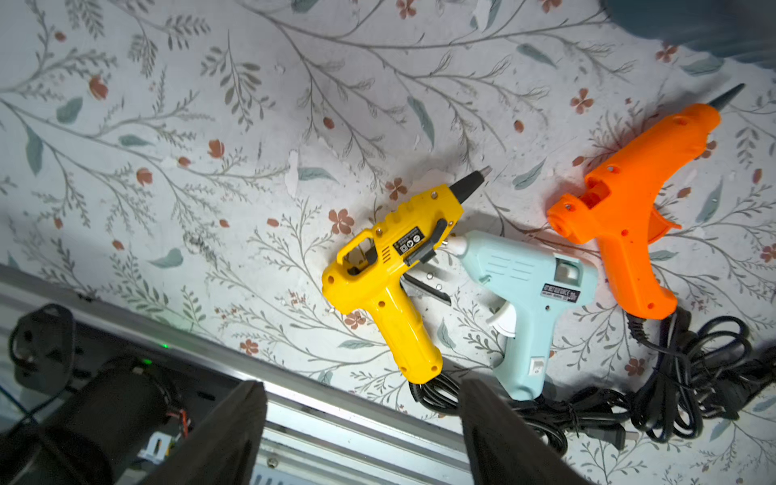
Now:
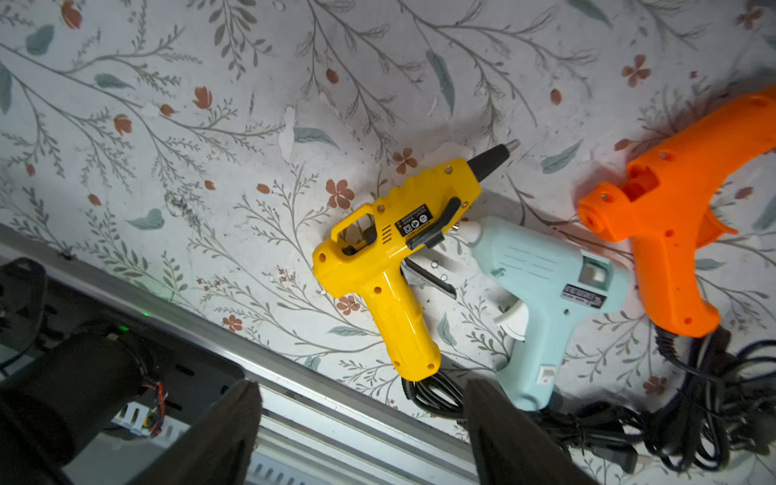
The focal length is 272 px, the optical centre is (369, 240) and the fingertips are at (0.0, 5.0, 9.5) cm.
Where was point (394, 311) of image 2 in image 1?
[397, 321]
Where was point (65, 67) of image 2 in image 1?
[92, 131]
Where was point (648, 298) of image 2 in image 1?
[616, 289]
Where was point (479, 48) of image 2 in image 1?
[451, 92]
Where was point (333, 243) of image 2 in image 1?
[339, 265]
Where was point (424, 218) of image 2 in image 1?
[417, 238]
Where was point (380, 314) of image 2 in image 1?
[385, 325]
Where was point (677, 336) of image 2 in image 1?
[645, 320]
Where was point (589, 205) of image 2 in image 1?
[555, 214]
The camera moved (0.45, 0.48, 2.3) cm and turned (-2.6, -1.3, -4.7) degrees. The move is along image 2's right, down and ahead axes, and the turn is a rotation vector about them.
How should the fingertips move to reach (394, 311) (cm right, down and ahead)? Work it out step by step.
Match in image 1: (397, 321)
Lens distortion: small
Without the rotation = (397, 321) rotated by (2.6, 1.3, 4.7) degrees = (397, 310)
Parallax in x = 397 - 394 = 3 px, too small to triangulate
Depth by eye ≈ 16.5 cm
Right of the camera ≈ 1.5 cm
Down from the camera ≈ 4.0 cm
Offset = (right, down, depth) - fingertips = (1.5, 4.0, 16.5) - (0.0, 5.0, 9.5) = (1.5, -1.0, 7.0) cm
Between the fingers? no
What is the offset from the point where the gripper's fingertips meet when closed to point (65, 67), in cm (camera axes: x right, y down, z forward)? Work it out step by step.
Match in image 1: (92, 131)
Lens distortion: small
Without the rotation = (92, 131) rotated by (2.6, 1.3, 4.7) degrees = (109, 97)
Parallax in x = 109 - 65 = 44 px
Pixels from centre = 109 - 369 = -260 px
Depth = (focal length * move right - pixels from centre * move ahead) / parallax = (272 * 0.45 - (-260) * 2.3) / 44 = (122.4 - (-598)) / 44 = 720.4 / 44 = 16.4 cm
Right of the camera ≈ -18.4 cm
Down from the camera ≈ -9.9 cm
Offset = (right, down, depth) - fingertips = (-18.4, -9.9, 16.4) - (0.0, 5.0, 9.5) = (-18.4, -14.9, 6.9) cm
Between the fingers? no
